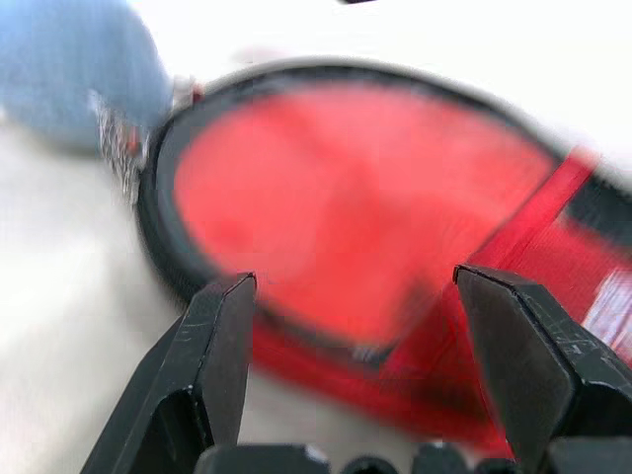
Q: What is the depth value of the point at (x=535, y=314)? (in cm)
A: 7.2
Q: Work out how far the point at (x=532, y=307) is from the camera's viewpoint. (in cm)
A: 7.3
Q: If I drew a straight line from the point at (x=212, y=118) to the point at (x=532, y=307), how long would it be? (in cm)
A: 16.5
Q: how far away is the point at (x=244, y=335) from the camera in this shot
(in cm)
A: 8.9
